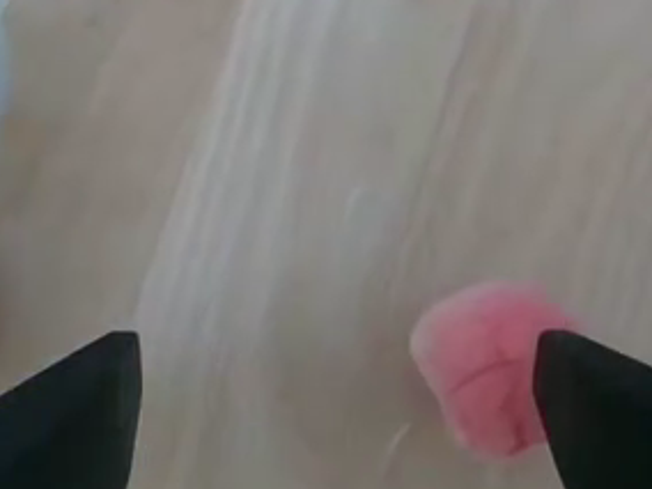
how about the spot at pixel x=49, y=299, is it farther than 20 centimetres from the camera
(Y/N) N.
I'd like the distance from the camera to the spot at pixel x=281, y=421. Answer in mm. ~143 millimetres.
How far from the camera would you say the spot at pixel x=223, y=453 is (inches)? ~5.6 inches.
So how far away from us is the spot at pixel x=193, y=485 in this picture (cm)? ~14.1 centimetres.
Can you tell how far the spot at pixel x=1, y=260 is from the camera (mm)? ~146 millimetres.
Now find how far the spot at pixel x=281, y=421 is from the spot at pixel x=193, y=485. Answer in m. ~0.021 metres.
